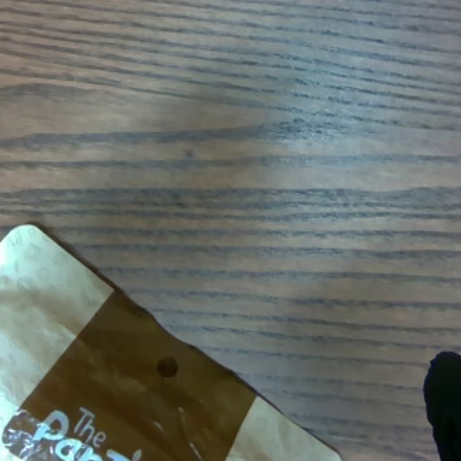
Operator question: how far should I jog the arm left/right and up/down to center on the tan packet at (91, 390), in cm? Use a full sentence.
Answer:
Aligning the claw with the tan packet at (91, 390) in the gripper's own frame takes 3.9 cm to the left and 5.3 cm down.
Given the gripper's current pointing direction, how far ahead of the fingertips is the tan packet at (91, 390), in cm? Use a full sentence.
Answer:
In the gripper's forward direction, the gap from the tips to the tan packet at (91, 390) measures 4.5 cm.
